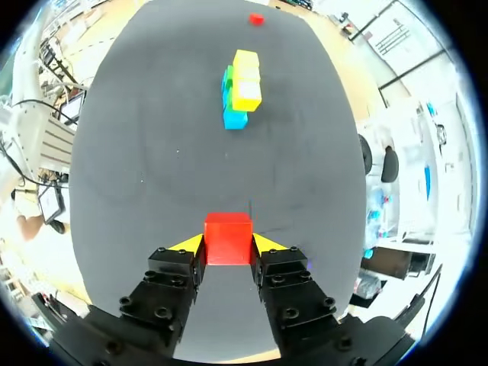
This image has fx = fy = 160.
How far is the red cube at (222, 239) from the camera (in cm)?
9.8
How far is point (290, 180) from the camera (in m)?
0.271
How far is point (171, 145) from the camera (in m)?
0.235
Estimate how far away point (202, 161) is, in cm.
24.3
